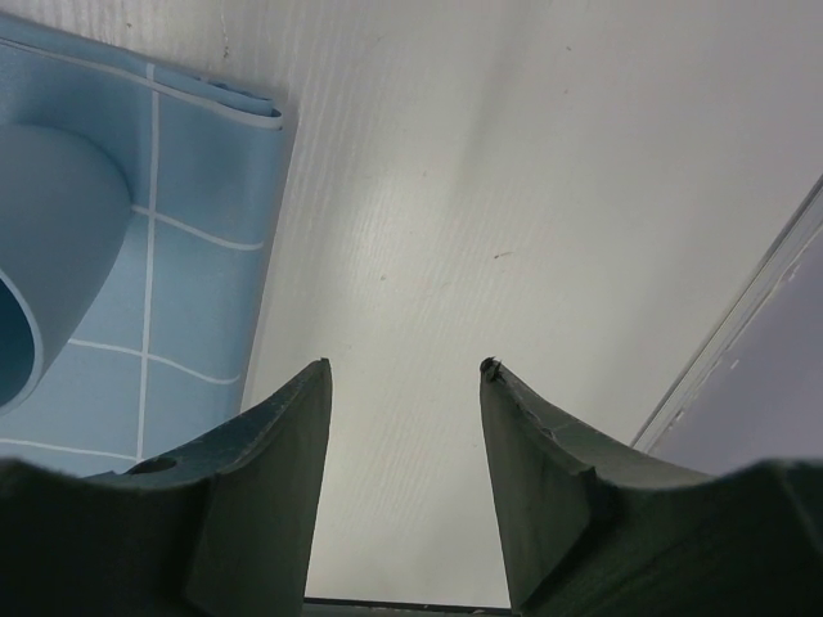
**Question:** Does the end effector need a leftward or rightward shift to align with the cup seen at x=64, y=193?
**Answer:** left

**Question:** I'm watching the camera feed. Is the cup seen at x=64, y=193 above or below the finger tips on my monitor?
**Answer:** above

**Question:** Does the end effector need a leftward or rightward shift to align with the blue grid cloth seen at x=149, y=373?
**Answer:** left

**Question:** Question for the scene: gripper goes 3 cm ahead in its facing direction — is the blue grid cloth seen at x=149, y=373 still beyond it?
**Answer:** yes

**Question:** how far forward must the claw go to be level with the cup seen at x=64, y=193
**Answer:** 53 mm

